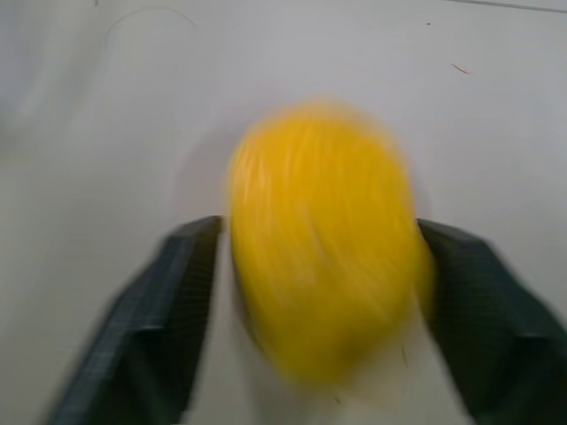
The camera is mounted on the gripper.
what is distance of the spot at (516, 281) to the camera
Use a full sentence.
The camera depth at the spot at (516, 281) is 6.7 centimetres.
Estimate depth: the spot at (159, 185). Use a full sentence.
The camera sees the spot at (159, 185) at a depth of 12.3 centimetres.
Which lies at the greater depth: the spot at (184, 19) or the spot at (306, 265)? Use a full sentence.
Of the spot at (184, 19) and the spot at (306, 265), the more remote from the camera is the spot at (184, 19).
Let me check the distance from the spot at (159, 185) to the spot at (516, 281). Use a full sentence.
In the real scene, the spot at (159, 185) and the spot at (516, 281) are separated by 10.7 centimetres, point to point.
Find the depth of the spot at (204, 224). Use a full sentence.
The spot at (204, 224) sits 8.3 centimetres from the camera.
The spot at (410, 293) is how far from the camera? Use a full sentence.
From the lens, the spot at (410, 293) is about 7.6 centimetres away.
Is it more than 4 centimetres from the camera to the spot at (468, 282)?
Yep.
